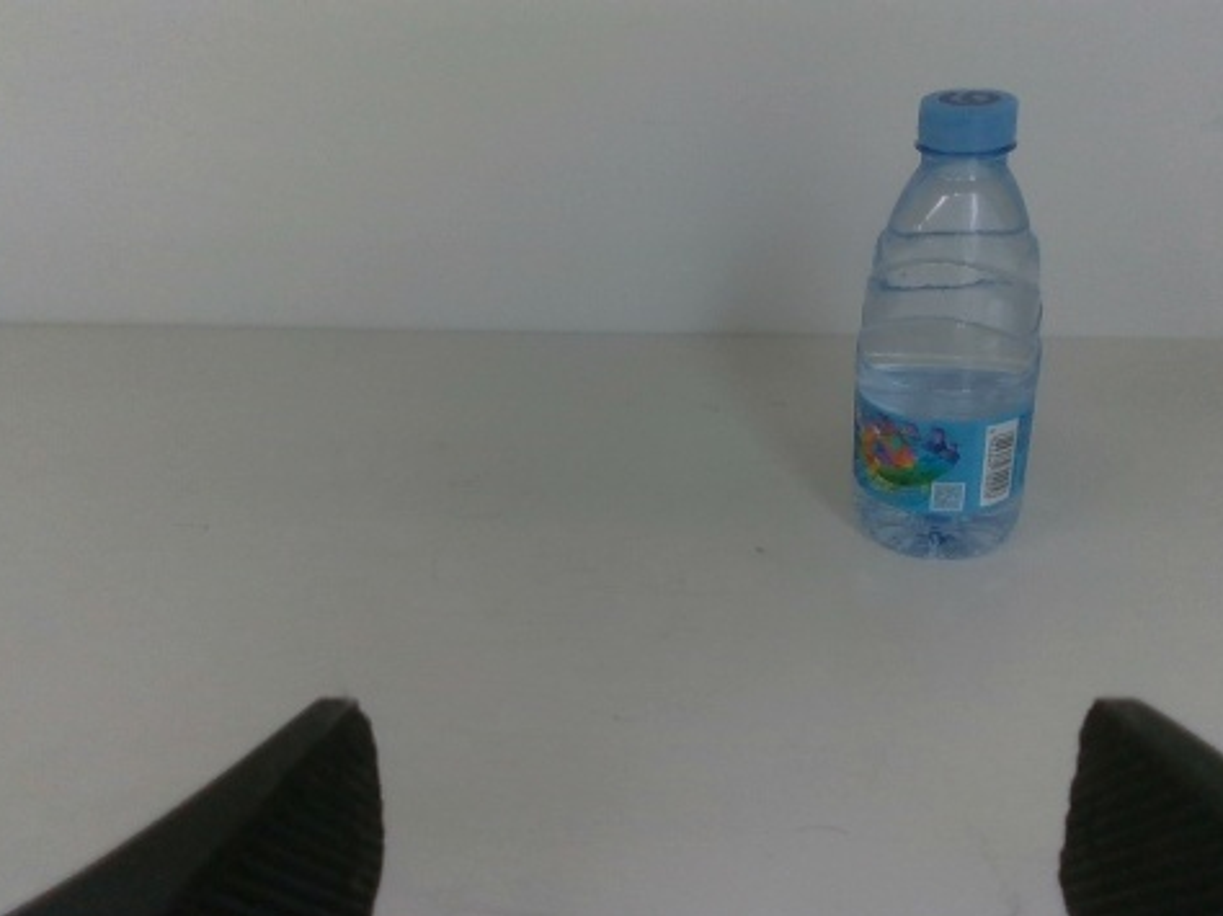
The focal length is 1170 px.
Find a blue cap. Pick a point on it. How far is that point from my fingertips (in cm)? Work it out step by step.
Where the fingertips would meet: pixel (730, 773), depth ~ 11.9 cm
Blue cap: pixel (966, 117), depth ~ 37.4 cm
Forward = object depth - fingertip depth = 37.4 - 11.9 = 25.5 cm
Right of the fingertips ~ 9.0 cm
Down from the fingertips ~ -14.2 cm
Distance = sqrt(forward**2 + right**2 + down**2) = sqrt(25.5**2 + 9.0**2 + (-14.2)**2) = 30.5 cm
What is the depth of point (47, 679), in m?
0.401
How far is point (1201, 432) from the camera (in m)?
0.534
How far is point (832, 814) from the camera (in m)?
0.335
